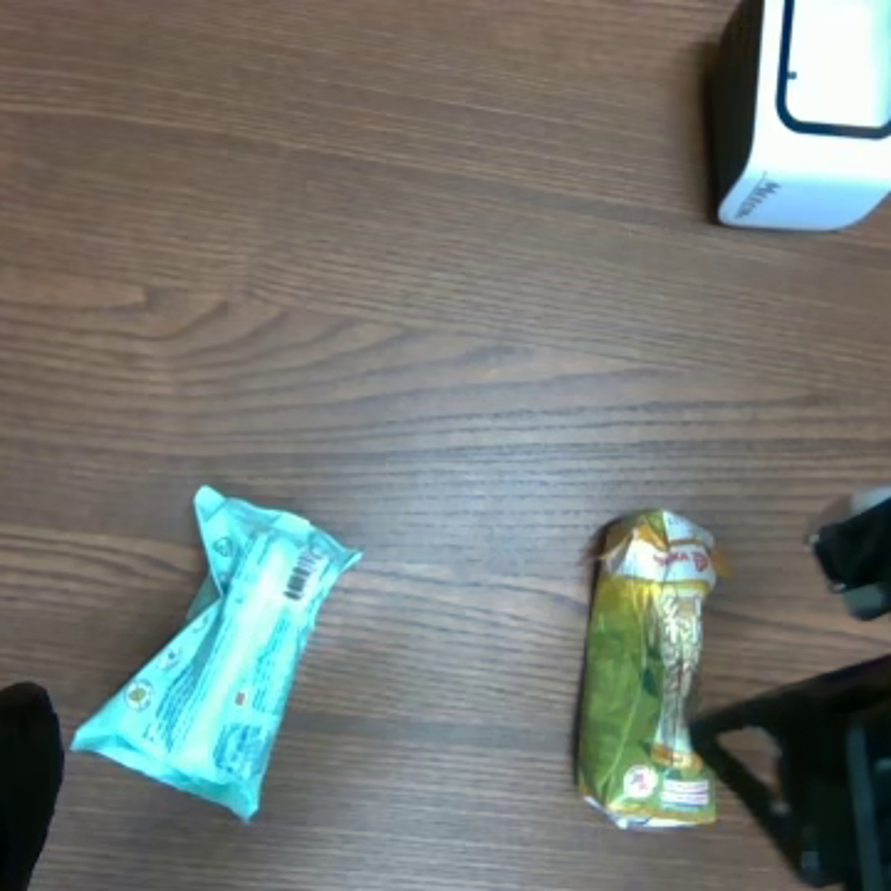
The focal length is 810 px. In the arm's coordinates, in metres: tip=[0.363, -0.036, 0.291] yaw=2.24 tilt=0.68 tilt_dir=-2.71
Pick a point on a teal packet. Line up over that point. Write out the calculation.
Teal packet: at (186, 726)
Where the gripper would land: (348, 640)
Gap right in the picture: about -0.066 m
Gap up in the picture: about -0.034 m
Picture right, in the arm's axes = (cos(yaw), sin(yaw)) = (cos(2.24), sin(2.24)) = (-0.620, 0.784)
Picture up, in the arm's axes = (-sin(yaw), cos(yaw)) = (-0.784, -0.620)
Move = gap right * picture right + gap up * picture up = -0.066 * (-0.620, 0.784) + (-0.034) * (-0.784, -0.620) = (0.068, -0.031) m
New position = tip + move = (0.363, -0.036) + (0.068, -0.031) = (0.431, -0.067) m
Distance to move = sqrt(0.068^2 + (-0.031)^2) = 0.075 m
Lined up already (within 0.02 m)? 0.075 >= 0.02, so no
